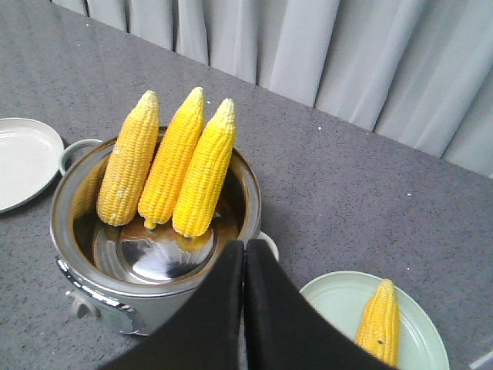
**Question:** Does the corn at column 129, row 163 lie within pixel columns 0 to width / 2?
**Answer:** Yes.

**Question:** Suppose the image is cut down the middle and the two halves trade places. Would the cob at column 172, row 161 then sit in the left-hand half?
**Answer:** No.

